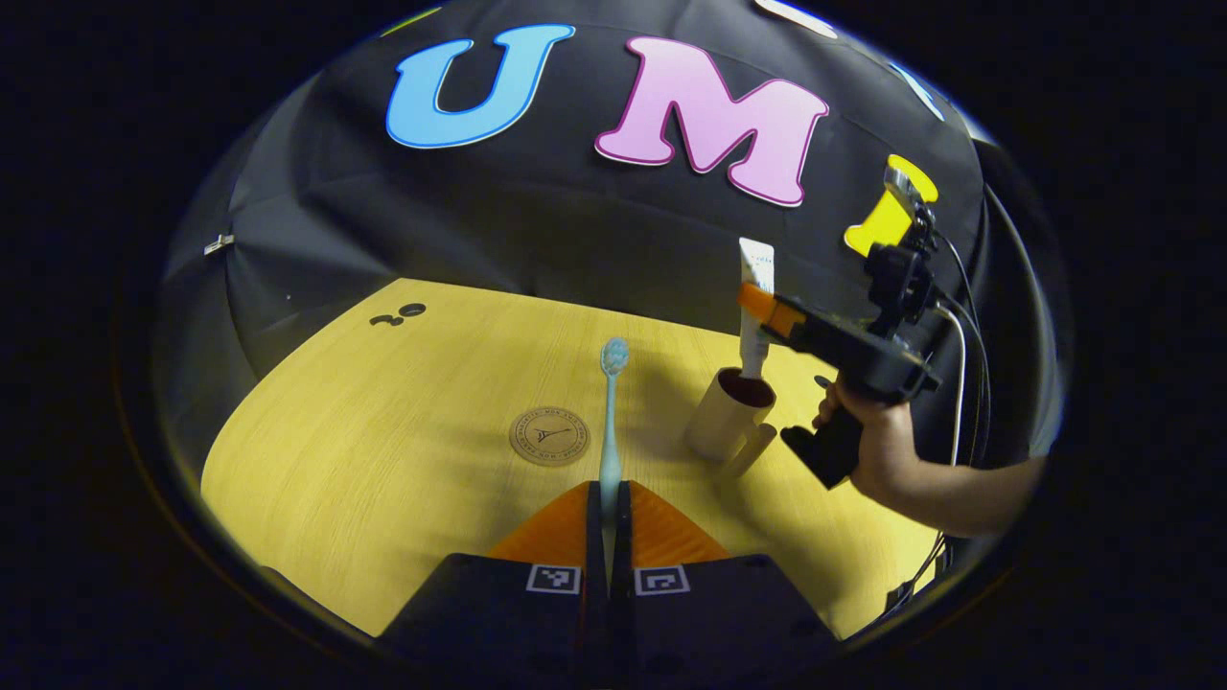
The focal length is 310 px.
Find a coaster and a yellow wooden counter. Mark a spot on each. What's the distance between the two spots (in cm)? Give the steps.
Coaster: pixel (548, 435), depth ≈ 31.3 cm
Yellow wooden counter: pixel (382, 451), depth ≈ 23.4 cm
Difference across the image ≈ 16.7 cm
Depth difference = 31.3 - 23.4 = 7.9 cm
Straight-line distance = sqrt(difference across the image^2 + depth difference^2) = sqrt(16.7^2 + 7.9^2) = 18.5 cm
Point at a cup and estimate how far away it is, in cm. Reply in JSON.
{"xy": [729, 415], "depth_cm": 28.6}
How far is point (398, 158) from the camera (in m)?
0.322
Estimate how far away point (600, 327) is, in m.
0.535
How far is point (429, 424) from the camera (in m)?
0.285
